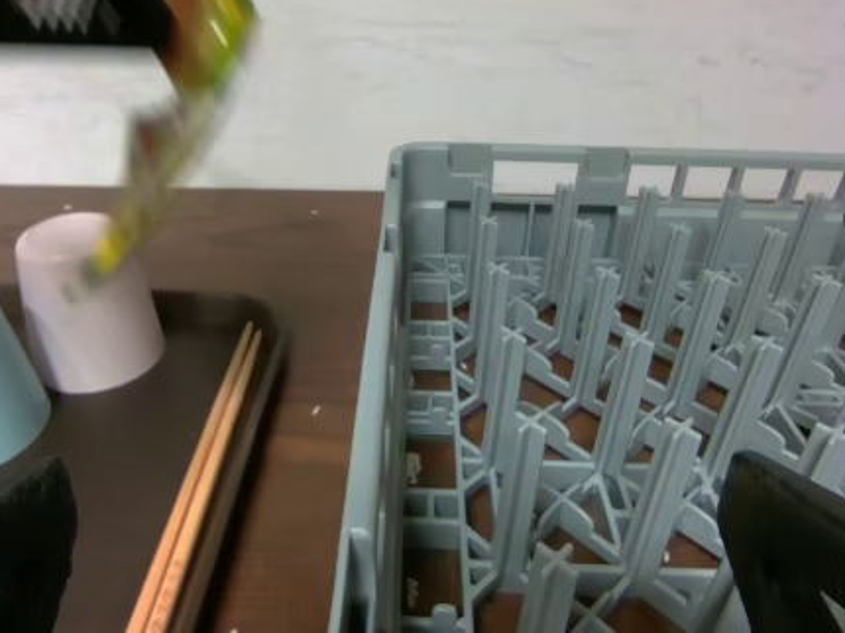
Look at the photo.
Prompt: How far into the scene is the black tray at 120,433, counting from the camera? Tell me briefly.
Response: Maybe 13.1 in.

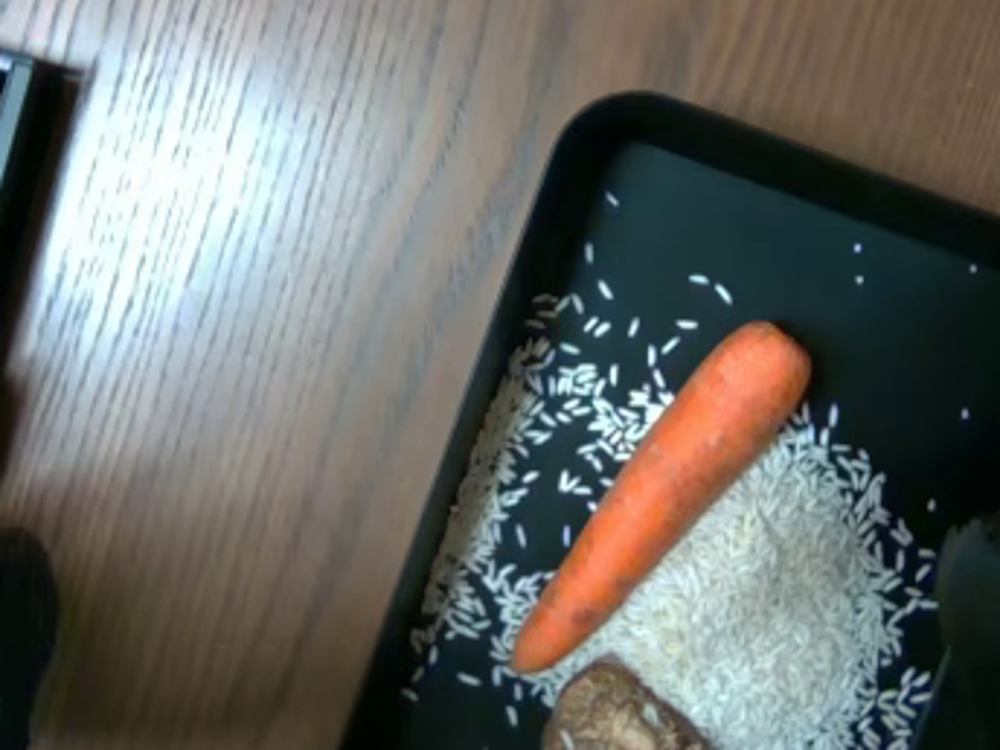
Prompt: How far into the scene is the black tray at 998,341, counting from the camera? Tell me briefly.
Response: Maybe 11.7 in.

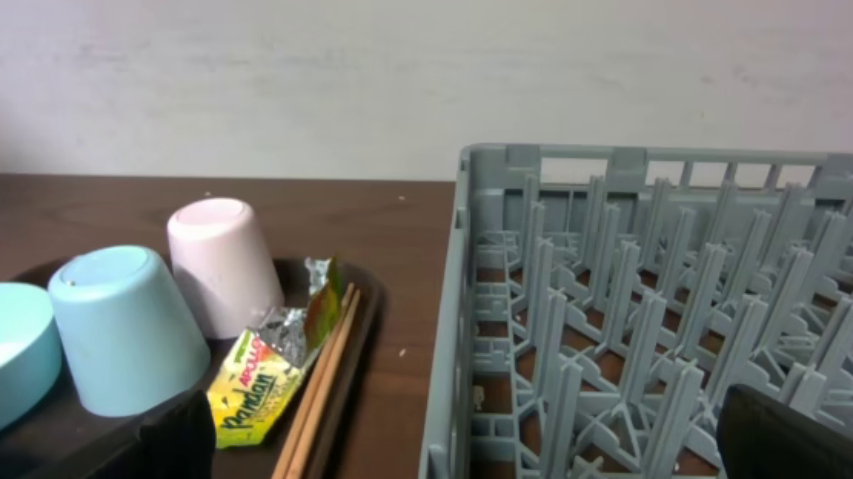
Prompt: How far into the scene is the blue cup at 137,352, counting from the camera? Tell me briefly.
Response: Maybe 11.3 in.

